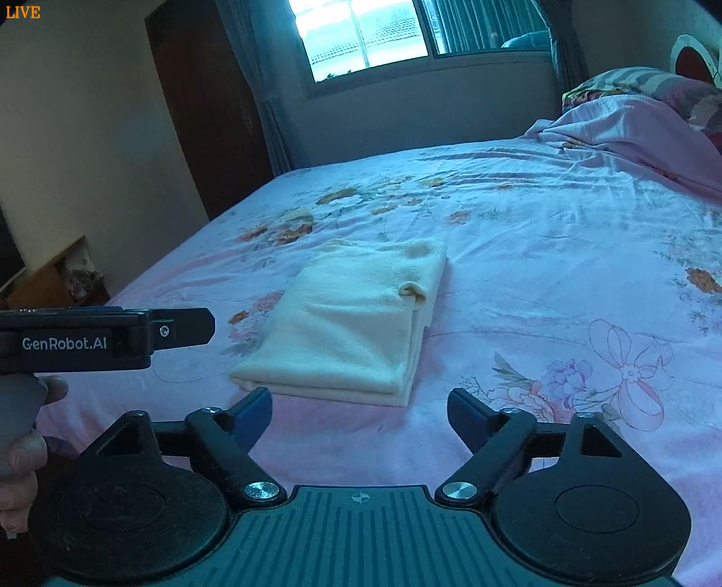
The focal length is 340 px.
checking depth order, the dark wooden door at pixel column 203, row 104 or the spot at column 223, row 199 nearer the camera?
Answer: dark wooden door at pixel column 203, row 104
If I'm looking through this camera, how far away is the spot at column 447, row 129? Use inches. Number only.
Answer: 70.2
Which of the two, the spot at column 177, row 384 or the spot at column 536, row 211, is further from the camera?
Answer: spot at column 536, row 211
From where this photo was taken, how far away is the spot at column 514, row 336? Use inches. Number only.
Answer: 12.0
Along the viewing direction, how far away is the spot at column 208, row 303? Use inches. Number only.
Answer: 21.9
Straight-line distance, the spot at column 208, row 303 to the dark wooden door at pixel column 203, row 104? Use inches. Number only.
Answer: 95.3
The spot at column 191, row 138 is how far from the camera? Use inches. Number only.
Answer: 90.6
